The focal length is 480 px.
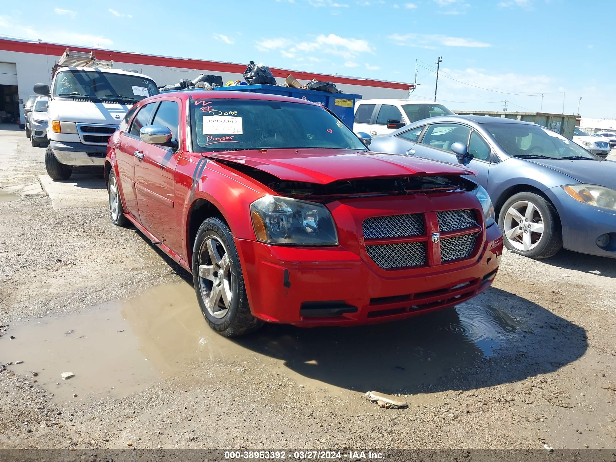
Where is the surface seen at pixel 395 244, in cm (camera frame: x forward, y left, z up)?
(275, -50, -8)

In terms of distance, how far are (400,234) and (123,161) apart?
349cm

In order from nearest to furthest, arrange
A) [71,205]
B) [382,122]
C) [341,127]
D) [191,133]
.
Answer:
[191,133] < [341,127] < [71,205] < [382,122]

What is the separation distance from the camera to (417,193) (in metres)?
2.96

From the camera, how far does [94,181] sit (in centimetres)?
932

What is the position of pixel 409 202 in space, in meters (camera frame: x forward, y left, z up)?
(2.84, -0.60, 0.17)

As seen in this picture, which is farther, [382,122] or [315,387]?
[382,122]

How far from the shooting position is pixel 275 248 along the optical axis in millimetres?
2609

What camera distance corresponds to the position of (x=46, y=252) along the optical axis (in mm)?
4871

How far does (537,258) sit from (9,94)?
137 feet

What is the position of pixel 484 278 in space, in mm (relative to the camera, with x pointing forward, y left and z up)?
(3238, -1183, -322)

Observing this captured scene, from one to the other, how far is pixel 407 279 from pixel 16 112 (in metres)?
41.3

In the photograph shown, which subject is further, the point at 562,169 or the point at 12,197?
the point at 12,197

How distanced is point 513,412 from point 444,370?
462 millimetres

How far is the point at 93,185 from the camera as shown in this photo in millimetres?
8844

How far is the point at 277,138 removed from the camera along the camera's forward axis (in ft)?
12.8

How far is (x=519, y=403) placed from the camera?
2.57 metres

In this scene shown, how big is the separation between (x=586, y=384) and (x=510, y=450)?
3.00 feet

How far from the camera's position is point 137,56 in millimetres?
32375

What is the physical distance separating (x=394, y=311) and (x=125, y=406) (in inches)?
60.5

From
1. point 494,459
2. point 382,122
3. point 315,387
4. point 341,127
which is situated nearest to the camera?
point 494,459

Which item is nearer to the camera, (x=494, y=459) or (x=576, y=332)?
(x=494, y=459)

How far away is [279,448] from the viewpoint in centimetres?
217
